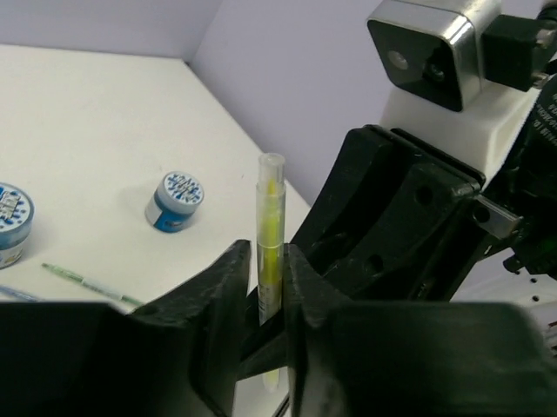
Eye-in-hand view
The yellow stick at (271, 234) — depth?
Close to 11.8 centimeters.
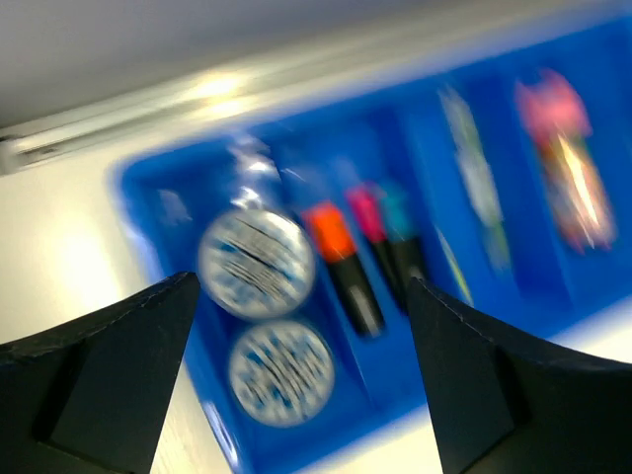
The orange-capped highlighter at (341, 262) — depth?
Close to 28.1 centimeters.
